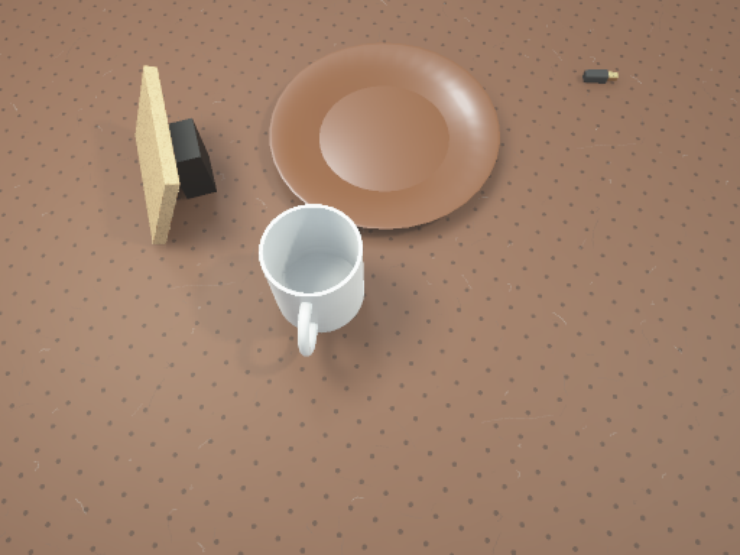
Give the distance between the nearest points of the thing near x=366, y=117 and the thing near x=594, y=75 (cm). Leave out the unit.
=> 12.4
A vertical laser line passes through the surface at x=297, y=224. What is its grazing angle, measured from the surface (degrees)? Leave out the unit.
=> 0
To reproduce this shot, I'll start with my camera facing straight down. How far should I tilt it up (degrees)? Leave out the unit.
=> 24
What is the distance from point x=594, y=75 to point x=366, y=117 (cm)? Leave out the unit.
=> 27.3
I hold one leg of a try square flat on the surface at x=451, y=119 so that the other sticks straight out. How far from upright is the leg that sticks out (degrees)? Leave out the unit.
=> 16
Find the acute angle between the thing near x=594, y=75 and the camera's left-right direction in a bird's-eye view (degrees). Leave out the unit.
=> 2
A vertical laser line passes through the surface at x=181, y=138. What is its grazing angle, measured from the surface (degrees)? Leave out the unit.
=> 90
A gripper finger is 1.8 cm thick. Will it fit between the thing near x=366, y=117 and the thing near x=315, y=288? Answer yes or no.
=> yes
